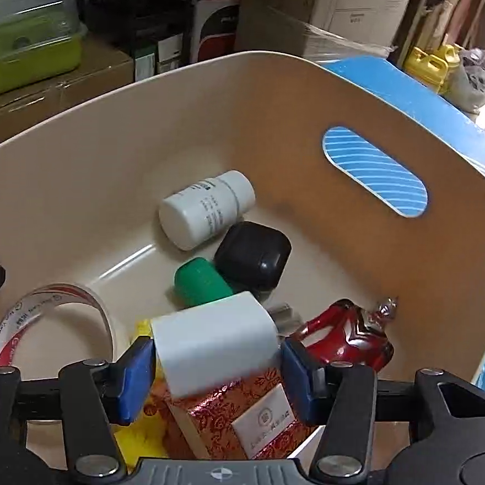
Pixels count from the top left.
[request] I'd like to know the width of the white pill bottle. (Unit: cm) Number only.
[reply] 3.7
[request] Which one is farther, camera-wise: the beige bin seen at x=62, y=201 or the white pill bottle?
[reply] white pill bottle
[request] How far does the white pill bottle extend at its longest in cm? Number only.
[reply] 6.9
